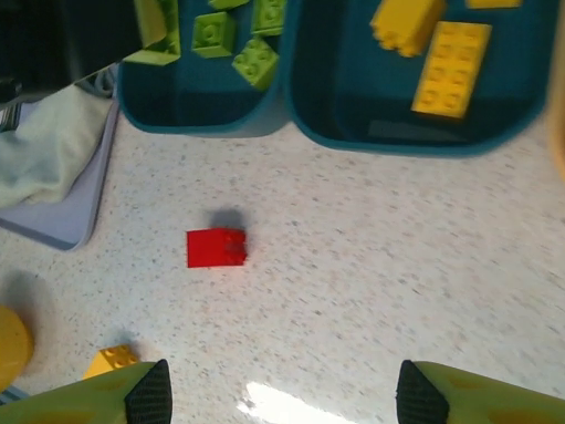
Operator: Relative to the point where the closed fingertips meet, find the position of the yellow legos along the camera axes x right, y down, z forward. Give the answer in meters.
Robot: (0.116, -0.137, 0.195)
